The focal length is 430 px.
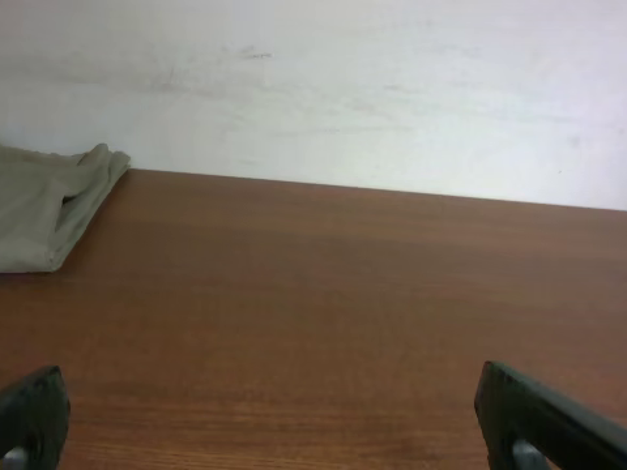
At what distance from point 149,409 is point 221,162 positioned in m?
0.406

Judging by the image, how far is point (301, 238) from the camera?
1.608 ft

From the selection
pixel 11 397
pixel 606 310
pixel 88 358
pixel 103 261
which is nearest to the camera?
pixel 11 397

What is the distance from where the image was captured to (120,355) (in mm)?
307

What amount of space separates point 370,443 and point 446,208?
1.323ft

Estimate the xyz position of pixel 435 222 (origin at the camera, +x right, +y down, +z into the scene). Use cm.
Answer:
(15.7, -1.6, 56.6)

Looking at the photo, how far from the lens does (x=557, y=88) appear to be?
0.584m

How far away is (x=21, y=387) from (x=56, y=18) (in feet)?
1.945

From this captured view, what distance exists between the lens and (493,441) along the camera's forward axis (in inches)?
3.63

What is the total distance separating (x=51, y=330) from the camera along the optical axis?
0.317 meters

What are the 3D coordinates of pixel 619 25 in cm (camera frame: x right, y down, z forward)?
(37.3, -25.7, 55.0)

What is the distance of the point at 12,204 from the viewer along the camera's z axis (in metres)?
0.434

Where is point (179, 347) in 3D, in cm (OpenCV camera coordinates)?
(-10.5, 8.8, 32.2)

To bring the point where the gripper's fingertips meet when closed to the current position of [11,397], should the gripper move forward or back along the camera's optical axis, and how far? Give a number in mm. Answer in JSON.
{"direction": "back", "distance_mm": 23}

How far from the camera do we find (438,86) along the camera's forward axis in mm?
573

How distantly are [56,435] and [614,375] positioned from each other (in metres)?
0.415

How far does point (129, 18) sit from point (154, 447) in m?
0.498

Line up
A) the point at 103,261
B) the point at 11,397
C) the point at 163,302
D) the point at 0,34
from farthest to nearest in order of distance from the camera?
the point at 0,34 → the point at 103,261 → the point at 163,302 → the point at 11,397

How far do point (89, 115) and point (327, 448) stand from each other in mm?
535

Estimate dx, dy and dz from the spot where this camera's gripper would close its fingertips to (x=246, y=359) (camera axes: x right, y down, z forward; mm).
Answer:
(-43, 62, 228)

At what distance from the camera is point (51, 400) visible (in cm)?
8.4

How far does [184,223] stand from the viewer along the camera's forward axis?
0.484m

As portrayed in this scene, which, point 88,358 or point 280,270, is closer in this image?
point 88,358

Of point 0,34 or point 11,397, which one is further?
point 0,34

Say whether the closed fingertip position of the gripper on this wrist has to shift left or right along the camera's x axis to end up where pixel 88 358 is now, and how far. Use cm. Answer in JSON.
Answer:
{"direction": "left", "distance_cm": 15.8}

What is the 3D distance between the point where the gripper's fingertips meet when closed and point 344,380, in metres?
0.239

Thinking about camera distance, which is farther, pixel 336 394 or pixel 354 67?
pixel 354 67
